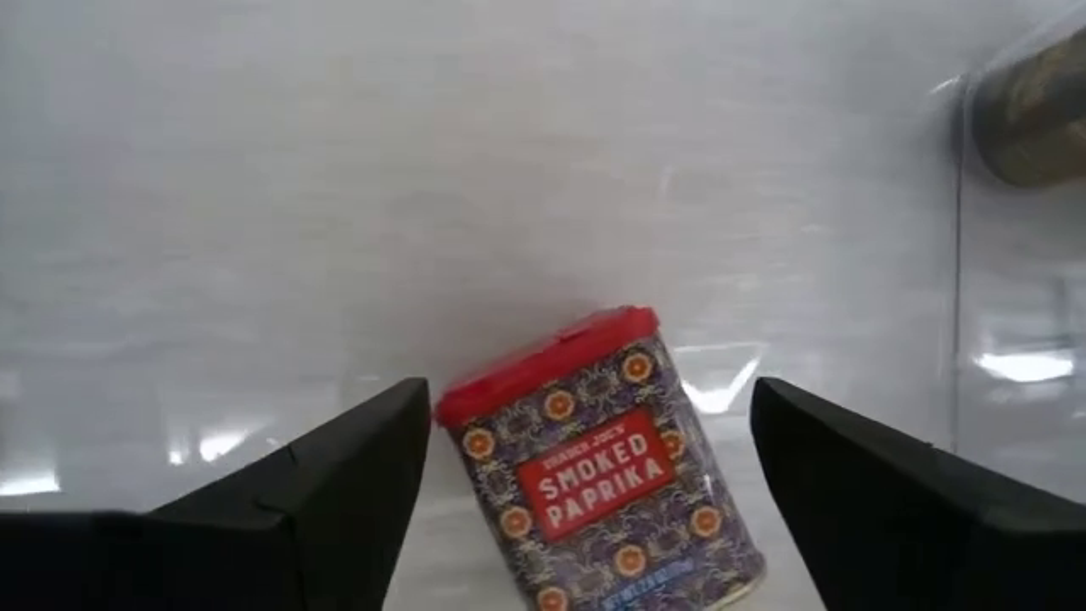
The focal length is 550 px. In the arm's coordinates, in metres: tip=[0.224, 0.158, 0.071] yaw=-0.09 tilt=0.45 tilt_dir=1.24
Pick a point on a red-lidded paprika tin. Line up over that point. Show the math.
Red-lidded paprika tin: at (570, 423)
Where the gripper would land: (574, 396)
Offset right in the image: about 0.000 m
Offset up in the image: about -0.006 m
Image right, in the arm's axes = (cos(yaw), sin(yaw)) = (cos(-0.09), sin(-0.09)) = (0.996, -0.090)
Image up, in the arm's axes = (-sin(yaw), cos(yaw)) = (0.090, 0.996)
Move = offset right * image right + offset up * image up = 0.000 * (0.996, -0.090) + (-0.006) * (0.090, 0.996) = (-0.001, -0.006) m
Target = tip + move = (0.224, 0.158) + (-0.001, -0.006) = (0.223, 0.152) m
Distance to move = sqrt((-0.001)^2 + (-0.006)^2) = 0.006 m
Already lined up (within 0.02 m)? 0.006 < 0.02, so yes
